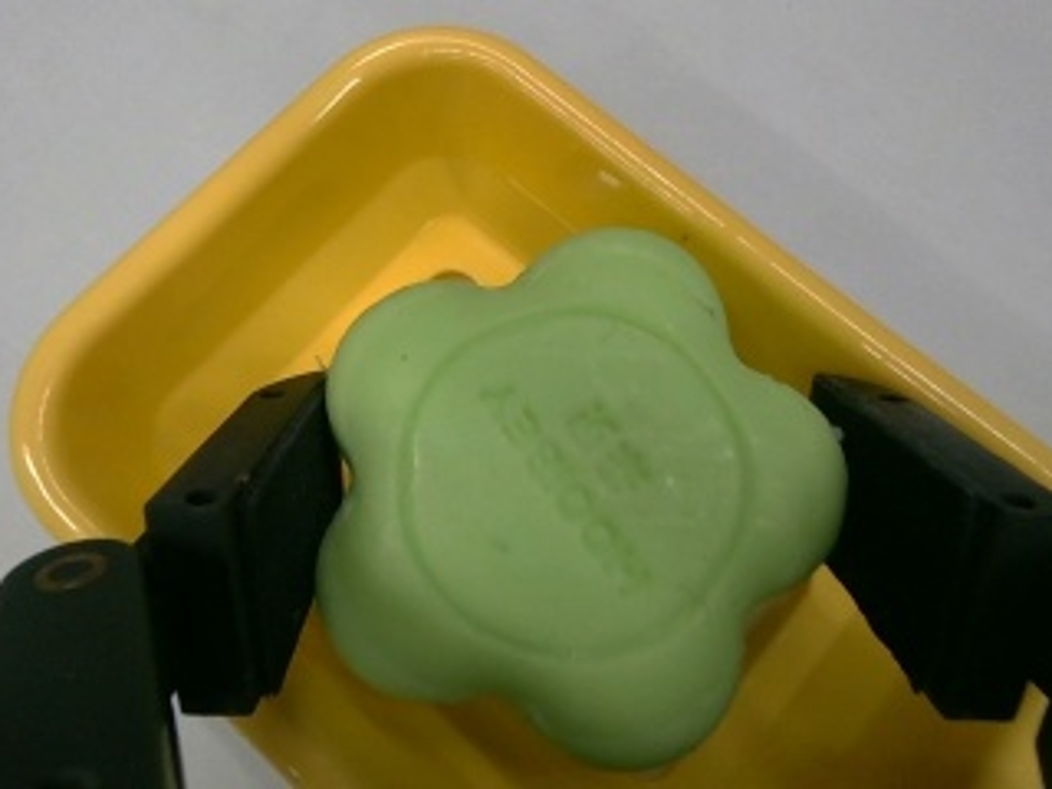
How wide is the green flower-shaped soap where the fingers would close on it, in centimeters? Format: JSON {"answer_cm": 5.3}
What distance is the yellow dish from the camera at, in centimeters? Format: JSON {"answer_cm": 9.9}
I'm wondering how far the green flower-shaped soap at (576, 501) is from the yellow dish at (139, 330). In centimeters, please. Format: JSON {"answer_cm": 6.9}
